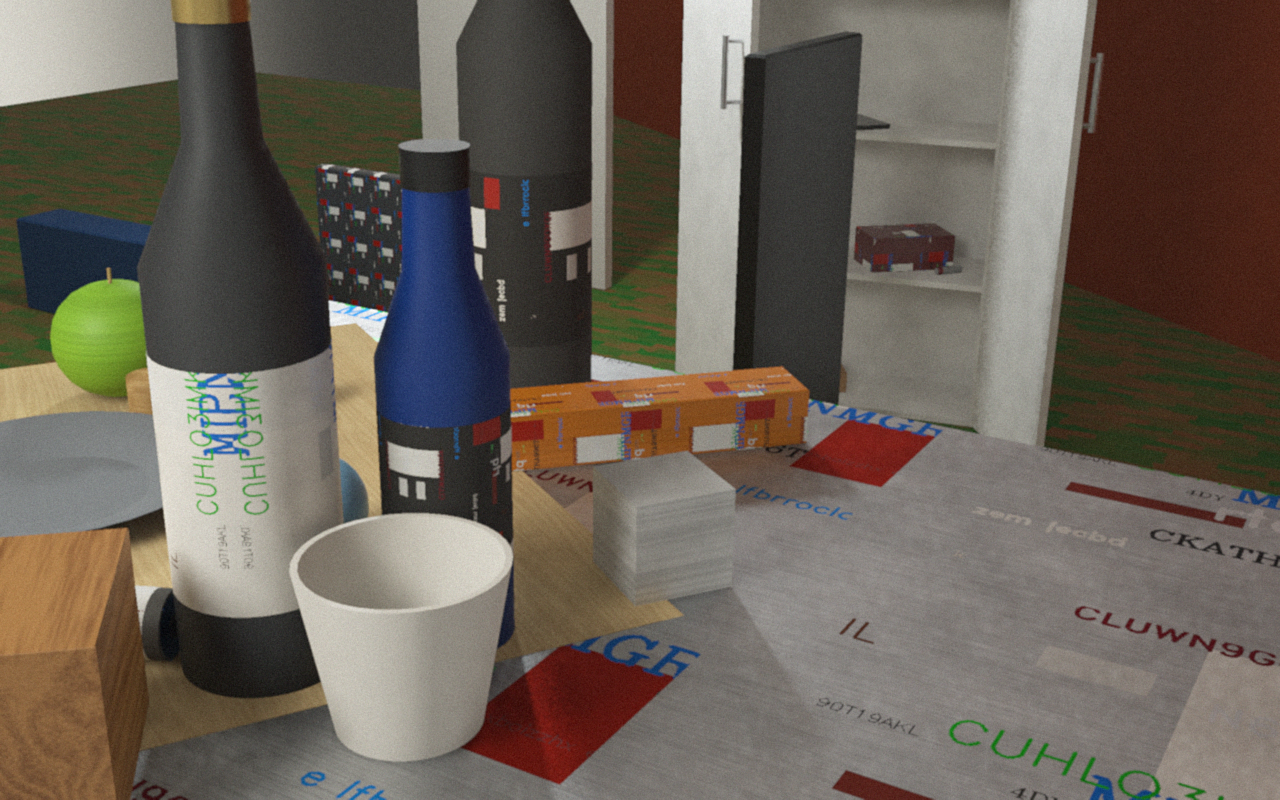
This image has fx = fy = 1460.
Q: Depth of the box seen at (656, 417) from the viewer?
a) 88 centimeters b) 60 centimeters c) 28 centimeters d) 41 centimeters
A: a)
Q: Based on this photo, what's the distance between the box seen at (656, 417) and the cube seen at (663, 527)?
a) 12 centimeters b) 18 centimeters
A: b)
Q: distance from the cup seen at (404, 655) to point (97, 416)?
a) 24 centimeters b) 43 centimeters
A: b)
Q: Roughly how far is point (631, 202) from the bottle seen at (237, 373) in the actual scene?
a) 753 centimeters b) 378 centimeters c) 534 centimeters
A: b)
